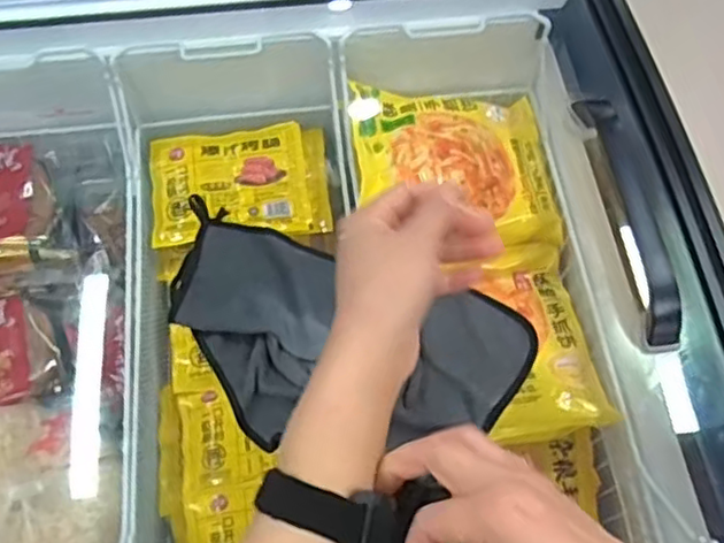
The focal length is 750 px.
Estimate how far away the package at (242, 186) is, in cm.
98.7
